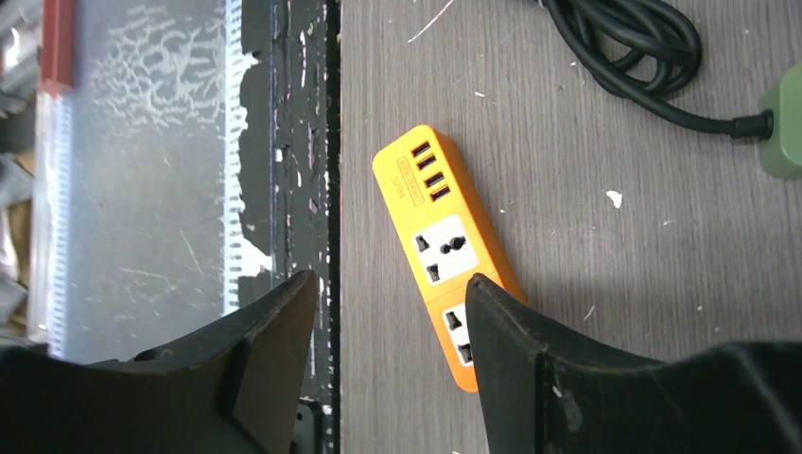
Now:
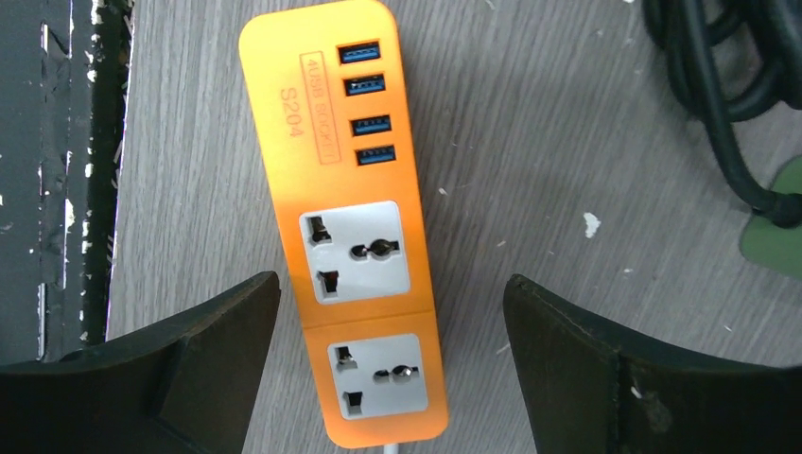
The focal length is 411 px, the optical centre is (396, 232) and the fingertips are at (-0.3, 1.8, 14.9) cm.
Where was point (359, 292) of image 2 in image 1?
[450, 274]
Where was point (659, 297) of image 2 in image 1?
[711, 237]
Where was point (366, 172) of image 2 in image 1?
[438, 203]
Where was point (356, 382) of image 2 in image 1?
[463, 337]
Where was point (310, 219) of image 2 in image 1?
[417, 238]
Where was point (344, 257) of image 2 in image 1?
[438, 254]
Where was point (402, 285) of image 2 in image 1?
[473, 262]
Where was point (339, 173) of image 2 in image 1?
[425, 208]
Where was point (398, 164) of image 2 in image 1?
[452, 193]
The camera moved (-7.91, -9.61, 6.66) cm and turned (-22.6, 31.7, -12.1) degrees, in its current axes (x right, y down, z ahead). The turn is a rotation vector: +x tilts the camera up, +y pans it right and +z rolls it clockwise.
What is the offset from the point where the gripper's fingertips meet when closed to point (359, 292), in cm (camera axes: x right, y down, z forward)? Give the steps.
Match in image 1: (450, 274)
Lens distortion: small
With the camera's turn undone = (450, 274) rotated by (22.6, -31.7, 12.1) degrees = (215, 86)
Shift in y = 86 - 292 = -206 px
Pixels from centre = 86 - 232 = -146 px
Depth = (focal length · move down - pixels from centre · move ahead) / shift = (411 · (-9.61) - (-146) · 6.66) / (-206) = (-3949.71 - (-972.36)) / (-206) = -2977.35 / (-206) = 14.5 cm
Right of the camera = (x - centre x) · depth / focal length = (359 - 396) · 14.5 / 411 = -1.3 cm
Down from the camera = (y - centre y) · depth / focal length = (292 - 232) · 14.5 / 411 = 2.1 cm
Offset = (right, down, depth) - fingertips = (-1.3, 2.1, 14.5) - (-0.3, 1.8, 14.9) = (-1.0, 0.3, -0.4) cm
Is that point where the fingertips would close? yes
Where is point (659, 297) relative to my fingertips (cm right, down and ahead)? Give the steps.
Match in image 1: (711, 237)
Lens distortion: small
With the camera's turn undone = (711, 237) rotated by (22.6, -31.7, 12.1) degrees = (453, 116)
Shift in x = 453 - 659 = -206 px
Pixels from centre = 453 - 396 = 57 px
Depth = (focal length · move right - pixels from centre · move ahead) / shift = (411 · (-7.91) - 57 · 6.66) / (-206) = (-3251.01 - 379.62) / (-206) = -3630.63 / (-206) = 17.6 cm
Right of the camera = (x - centre x) · depth / focal length = (659 - 396) · 17.6 / 411 = 11.3 cm
Down from the camera = (y - centre y) · depth / focal length = (297 - 232) · 17.6 / 411 = 2.8 cm
Offset = (right, down, depth) - fingertips = (11.3, 2.8, 17.6) - (-0.3, 1.8, 14.9) = (11.6, 1.0, 2.7) cm
Is that point where the fingertips would close? no
